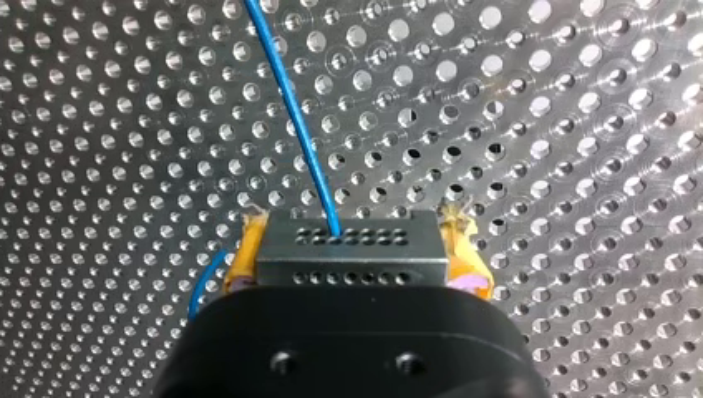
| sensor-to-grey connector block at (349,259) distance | 11 centimeters. |
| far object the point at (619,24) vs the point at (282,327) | The point at (619,24). |
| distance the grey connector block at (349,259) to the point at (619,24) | 19 centimeters. |
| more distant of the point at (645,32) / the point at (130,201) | The point at (130,201). |
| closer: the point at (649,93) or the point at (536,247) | The point at (649,93). |
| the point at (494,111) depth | 26 centimeters. |
